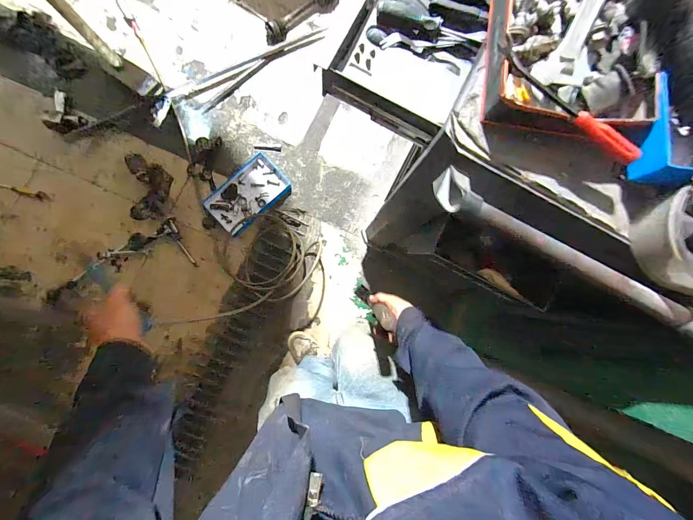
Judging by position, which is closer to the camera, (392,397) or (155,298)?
(392,397)

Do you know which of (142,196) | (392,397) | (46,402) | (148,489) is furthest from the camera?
(142,196)

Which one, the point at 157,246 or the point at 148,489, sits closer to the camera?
the point at 148,489

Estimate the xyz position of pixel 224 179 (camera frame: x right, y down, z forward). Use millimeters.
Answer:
(-591, -388, 1464)

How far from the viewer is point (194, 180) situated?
145.5cm

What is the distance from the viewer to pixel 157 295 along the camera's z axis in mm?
1454

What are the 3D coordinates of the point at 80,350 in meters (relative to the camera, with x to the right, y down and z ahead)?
(-0.305, 0.103, 0.346)

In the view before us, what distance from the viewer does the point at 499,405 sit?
34.3 centimetres

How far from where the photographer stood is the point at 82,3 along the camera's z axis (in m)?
1.481

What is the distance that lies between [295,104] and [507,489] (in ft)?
5.489

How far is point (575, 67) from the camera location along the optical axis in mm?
392

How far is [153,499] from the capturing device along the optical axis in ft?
1.178

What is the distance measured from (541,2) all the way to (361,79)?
264mm

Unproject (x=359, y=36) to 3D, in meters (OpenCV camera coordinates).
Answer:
(0.023, -0.395, 0.535)

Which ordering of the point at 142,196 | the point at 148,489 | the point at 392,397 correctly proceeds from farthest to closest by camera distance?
the point at 142,196 > the point at 392,397 > the point at 148,489

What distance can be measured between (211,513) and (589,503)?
0.287 meters

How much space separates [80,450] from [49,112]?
183.9cm

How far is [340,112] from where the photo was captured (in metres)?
1.510

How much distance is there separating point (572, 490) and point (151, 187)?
1694mm

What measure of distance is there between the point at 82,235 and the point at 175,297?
1.998 ft

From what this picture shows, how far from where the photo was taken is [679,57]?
37.4 centimetres

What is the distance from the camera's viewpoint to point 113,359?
1.242ft

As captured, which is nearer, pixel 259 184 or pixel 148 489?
pixel 148 489
